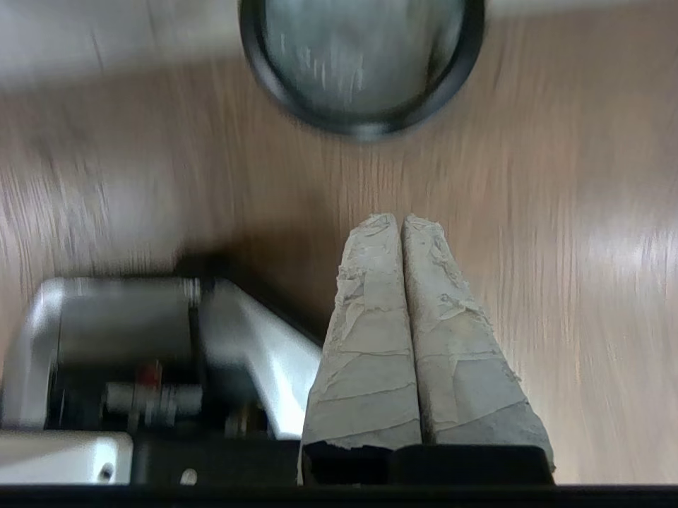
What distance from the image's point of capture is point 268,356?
538 millimetres

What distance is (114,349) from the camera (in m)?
0.567

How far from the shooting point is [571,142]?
65.9cm

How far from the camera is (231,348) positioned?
0.541m

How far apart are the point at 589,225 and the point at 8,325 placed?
1051 mm

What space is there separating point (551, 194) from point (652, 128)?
16.6 centimetres

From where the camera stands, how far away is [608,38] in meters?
0.623

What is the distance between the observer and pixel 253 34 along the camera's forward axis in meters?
0.391

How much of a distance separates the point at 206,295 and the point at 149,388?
0.501 ft

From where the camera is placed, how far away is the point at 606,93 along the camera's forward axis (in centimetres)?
63.8

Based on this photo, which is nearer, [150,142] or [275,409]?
[275,409]

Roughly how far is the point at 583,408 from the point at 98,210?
0.894m

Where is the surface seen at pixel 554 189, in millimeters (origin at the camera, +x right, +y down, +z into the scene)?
(328, -99, 678)

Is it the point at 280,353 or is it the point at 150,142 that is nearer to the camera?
the point at 280,353

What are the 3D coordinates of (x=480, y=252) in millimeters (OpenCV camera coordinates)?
(226, -2, 716)

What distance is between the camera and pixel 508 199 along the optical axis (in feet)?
2.272

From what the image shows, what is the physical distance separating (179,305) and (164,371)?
9.5cm

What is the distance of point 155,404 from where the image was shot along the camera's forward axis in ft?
1.907

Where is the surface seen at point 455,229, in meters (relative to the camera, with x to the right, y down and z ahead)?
(0.186, -0.039, 0.716)

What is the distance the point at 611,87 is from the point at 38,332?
84.2 centimetres
